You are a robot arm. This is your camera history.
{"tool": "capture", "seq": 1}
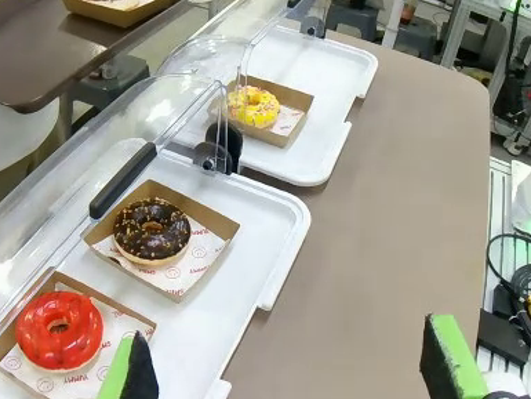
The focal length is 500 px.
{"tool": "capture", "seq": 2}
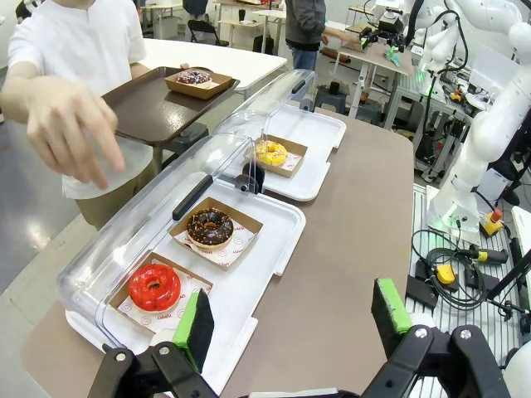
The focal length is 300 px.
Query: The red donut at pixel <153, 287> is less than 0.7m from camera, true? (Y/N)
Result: Y
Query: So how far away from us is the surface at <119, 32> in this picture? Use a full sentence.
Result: In this image, the depth of the surface at <119, 32> is roughly 0.545m.
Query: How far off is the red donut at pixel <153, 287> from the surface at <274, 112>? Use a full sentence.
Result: The 3D distance between the surface at <274, 112> and the red donut at pixel <153, 287> comes to 0.432m.
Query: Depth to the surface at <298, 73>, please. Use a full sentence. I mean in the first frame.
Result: Looking through the camera, the surface at <298, 73> is about 0.921m away.
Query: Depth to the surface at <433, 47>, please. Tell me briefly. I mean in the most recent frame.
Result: The camera is separated from the surface at <433, 47> by 1.767m.
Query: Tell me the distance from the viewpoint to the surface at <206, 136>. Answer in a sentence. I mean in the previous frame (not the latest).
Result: The distance from the camera to the surface at <206, 136> comes out to 0.655m.
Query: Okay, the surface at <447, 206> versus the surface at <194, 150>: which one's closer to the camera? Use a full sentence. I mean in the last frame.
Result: For the surface at <447, 206> versus the surface at <194, 150>, closer to the camera is the surface at <194, 150>.
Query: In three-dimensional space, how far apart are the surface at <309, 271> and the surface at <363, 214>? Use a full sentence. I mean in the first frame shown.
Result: Going straight from the surface at <309, 271> to the surface at <363, 214> covers 0.135m.
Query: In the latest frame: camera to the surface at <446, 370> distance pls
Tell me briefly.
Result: The surface at <446, 370> appears at a camera distance of 0.082m.
